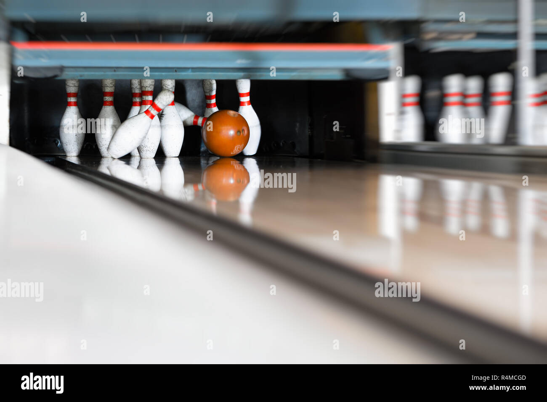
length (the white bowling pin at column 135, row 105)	1.2 ft
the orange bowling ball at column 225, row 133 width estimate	0.7 ft
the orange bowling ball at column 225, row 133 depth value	11.9 ft
